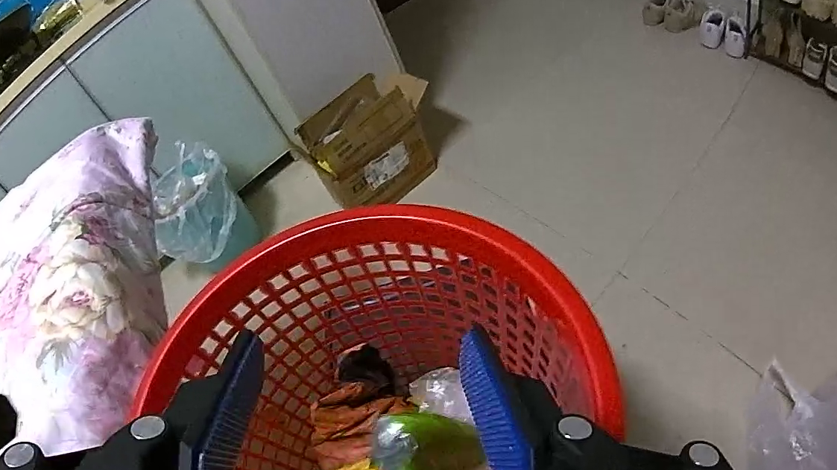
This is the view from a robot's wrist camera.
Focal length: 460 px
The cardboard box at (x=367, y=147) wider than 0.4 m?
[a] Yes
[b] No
b
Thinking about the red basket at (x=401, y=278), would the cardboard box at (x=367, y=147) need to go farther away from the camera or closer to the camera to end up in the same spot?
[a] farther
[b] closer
b
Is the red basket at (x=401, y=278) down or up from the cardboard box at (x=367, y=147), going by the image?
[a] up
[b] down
b
